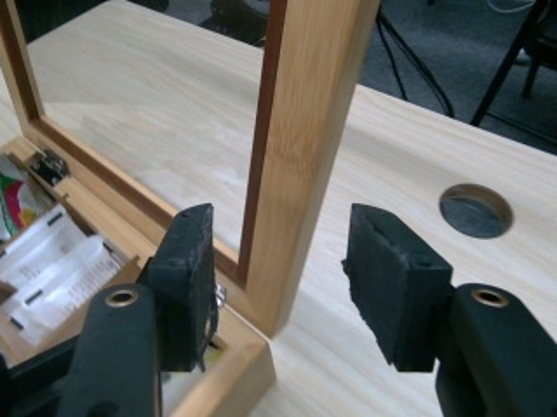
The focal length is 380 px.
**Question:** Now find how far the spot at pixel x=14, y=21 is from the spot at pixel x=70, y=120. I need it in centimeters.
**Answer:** 5.9 centimeters.

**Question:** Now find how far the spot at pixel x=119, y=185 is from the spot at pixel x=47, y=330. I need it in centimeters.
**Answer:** 8.4 centimeters.

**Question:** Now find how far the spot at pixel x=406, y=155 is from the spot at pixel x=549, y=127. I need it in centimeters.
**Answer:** 112.0 centimeters.

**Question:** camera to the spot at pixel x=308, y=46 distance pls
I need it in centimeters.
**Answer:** 9.2 centimeters.

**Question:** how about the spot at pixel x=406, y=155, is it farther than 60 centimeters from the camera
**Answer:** No.

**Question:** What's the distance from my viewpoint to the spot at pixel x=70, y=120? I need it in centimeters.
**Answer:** 21.4 centimeters.

